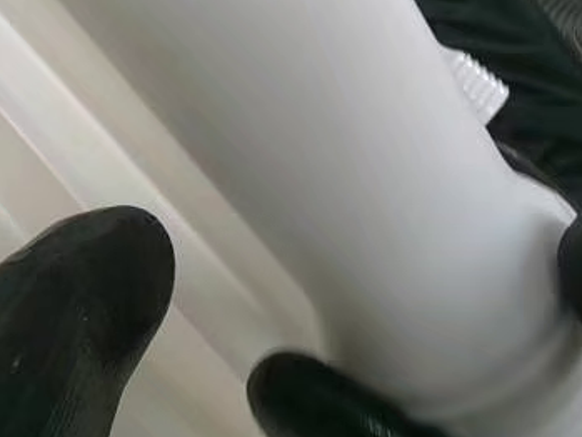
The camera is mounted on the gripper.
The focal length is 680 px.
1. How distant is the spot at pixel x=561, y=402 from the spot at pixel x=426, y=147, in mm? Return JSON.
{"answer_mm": 43}
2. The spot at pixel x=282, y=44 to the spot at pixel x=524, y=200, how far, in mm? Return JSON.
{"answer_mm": 43}
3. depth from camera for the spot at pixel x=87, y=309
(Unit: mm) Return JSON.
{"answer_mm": 75}
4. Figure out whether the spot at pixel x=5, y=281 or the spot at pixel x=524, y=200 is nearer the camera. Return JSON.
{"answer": "spot at pixel x=5, y=281"}
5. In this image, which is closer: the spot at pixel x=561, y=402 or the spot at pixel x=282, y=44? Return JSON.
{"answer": "spot at pixel x=282, y=44"}
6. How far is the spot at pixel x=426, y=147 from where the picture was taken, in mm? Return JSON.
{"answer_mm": 86}
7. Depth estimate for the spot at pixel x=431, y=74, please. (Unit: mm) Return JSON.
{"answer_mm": 86}
